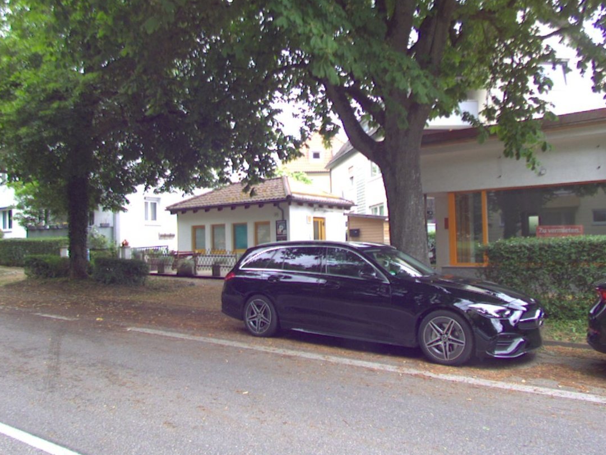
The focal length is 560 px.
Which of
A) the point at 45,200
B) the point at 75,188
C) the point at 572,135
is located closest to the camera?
the point at 572,135

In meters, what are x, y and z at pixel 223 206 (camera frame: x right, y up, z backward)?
(-3.22, 0.80, -22.19)

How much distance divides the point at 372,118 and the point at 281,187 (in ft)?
29.9

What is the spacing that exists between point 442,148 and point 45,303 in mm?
10653

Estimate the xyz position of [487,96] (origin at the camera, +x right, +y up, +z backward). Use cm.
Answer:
(337, 233, -1057)

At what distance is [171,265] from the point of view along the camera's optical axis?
20.7m

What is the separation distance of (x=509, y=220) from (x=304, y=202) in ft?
23.4

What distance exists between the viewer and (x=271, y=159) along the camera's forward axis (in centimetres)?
1699

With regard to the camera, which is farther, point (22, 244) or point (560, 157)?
point (22, 244)

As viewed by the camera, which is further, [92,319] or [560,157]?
[560,157]

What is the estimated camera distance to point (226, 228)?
74.4ft

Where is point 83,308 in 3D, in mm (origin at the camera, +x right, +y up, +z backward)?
(-4831, -1735, -11933)

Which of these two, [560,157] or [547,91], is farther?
[560,157]

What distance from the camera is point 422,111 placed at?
395 inches

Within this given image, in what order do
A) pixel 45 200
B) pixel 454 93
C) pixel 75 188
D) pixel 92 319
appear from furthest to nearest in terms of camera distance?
pixel 45 200 → pixel 75 188 → pixel 92 319 → pixel 454 93

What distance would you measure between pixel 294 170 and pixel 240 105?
123 ft

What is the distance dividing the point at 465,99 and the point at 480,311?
4.09 m

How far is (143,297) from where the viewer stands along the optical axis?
47.2 ft

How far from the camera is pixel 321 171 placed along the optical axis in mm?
49269

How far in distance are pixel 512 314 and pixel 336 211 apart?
52.9 feet

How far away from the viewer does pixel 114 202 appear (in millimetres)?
18657

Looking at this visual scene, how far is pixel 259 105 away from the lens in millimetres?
11492

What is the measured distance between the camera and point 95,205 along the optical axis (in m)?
18.5
